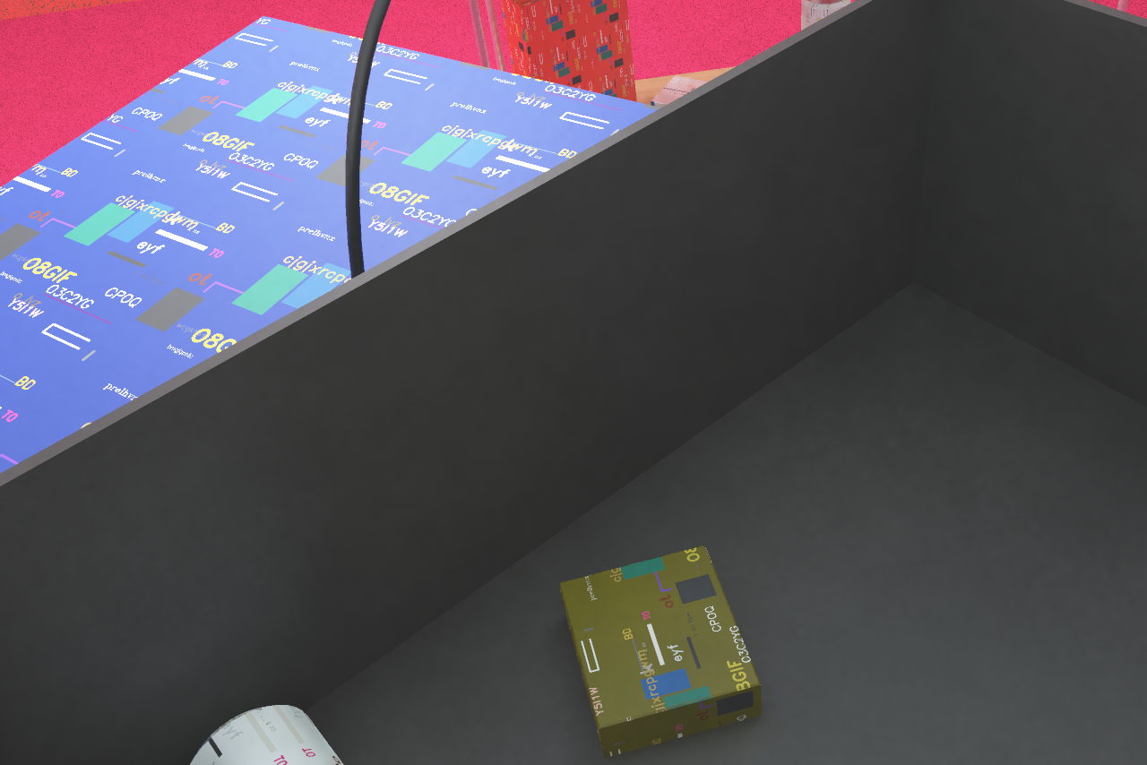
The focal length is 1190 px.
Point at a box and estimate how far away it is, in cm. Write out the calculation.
Position in the image: (659, 651)
Edge pixels: (639, 563), (686, 735)
Apparent size = sqrt((686 - 639)^2 + (735 - 563)^2) = 178 px
True size ≈ 8.8 cm
Depth = focal length * true size / apparent size = 1190 * 8.8 / 178 = 58.8 cm
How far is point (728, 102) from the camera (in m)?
0.575
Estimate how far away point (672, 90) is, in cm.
164.0
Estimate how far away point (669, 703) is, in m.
0.544
